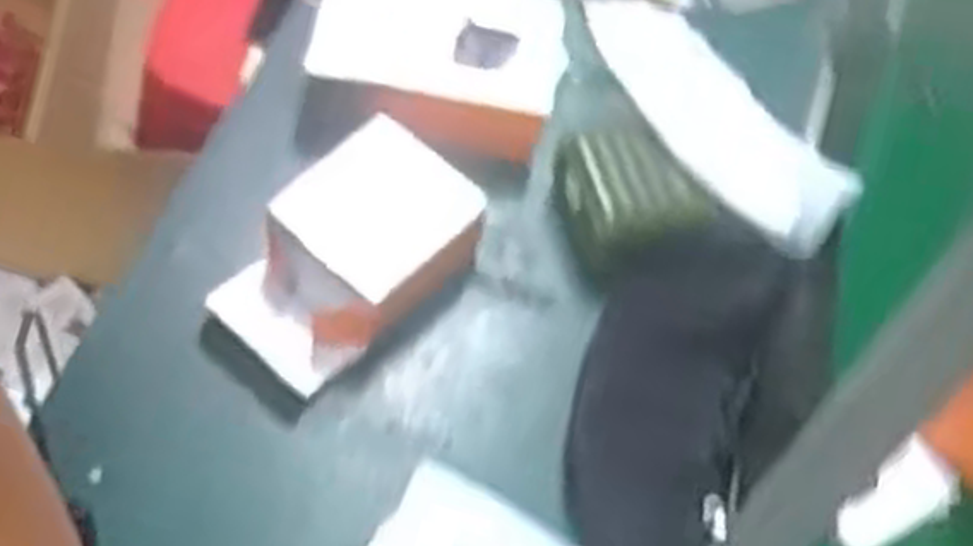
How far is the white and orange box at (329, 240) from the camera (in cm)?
89.4
